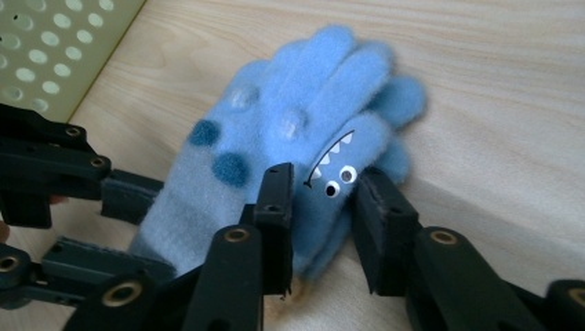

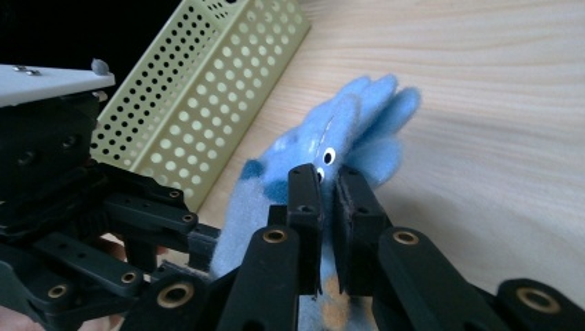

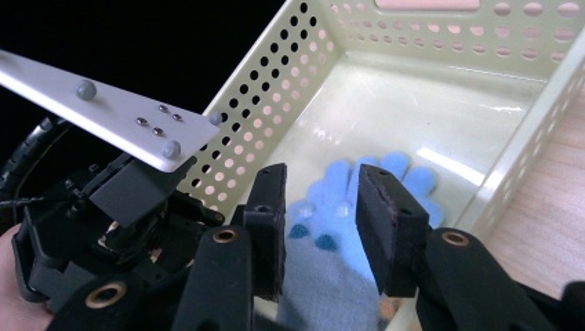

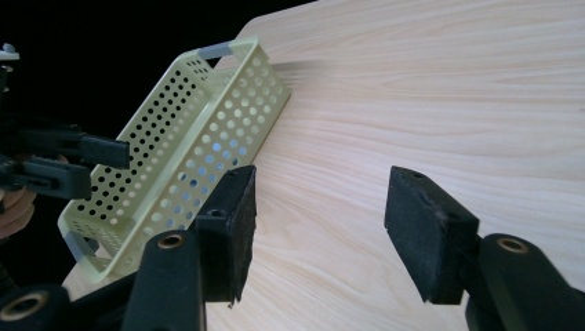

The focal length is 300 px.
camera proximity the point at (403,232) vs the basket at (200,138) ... The point at (403,232).
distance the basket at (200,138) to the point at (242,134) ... 2 inches.
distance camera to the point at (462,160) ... 9 inches.
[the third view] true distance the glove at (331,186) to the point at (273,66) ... 5 inches.
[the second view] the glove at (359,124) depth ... 4 inches.
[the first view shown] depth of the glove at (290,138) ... 4 inches.
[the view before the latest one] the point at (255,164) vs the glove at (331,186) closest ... The glove at (331,186).
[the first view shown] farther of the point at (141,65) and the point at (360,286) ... The point at (141,65).
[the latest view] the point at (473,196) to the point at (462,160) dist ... 1 inch.
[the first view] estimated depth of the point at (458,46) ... 5 inches.
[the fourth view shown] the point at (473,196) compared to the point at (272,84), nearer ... The point at (473,196).
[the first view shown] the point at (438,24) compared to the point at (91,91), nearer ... The point at (438,24).
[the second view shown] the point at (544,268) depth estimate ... 5 inches.
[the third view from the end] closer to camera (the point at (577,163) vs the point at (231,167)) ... The point at (577,163).
